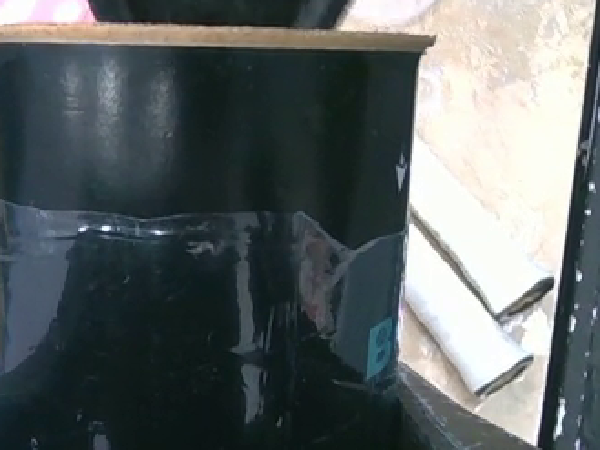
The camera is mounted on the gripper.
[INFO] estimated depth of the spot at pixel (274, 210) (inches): 3.2
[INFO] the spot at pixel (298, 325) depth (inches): 3.4
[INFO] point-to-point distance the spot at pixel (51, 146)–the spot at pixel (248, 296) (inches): 1.1
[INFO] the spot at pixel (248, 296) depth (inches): 3.2
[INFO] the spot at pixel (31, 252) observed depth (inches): 3.2
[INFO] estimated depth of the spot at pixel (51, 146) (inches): 3.0
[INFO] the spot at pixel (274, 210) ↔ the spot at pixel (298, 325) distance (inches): 0.6
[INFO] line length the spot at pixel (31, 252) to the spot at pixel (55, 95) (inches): 0.7
